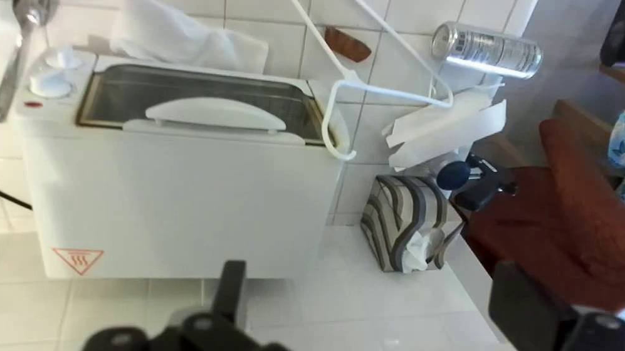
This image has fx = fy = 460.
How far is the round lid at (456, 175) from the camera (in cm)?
79.1
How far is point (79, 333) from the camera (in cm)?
62.9
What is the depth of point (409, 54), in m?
0.68
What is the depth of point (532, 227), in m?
1.65
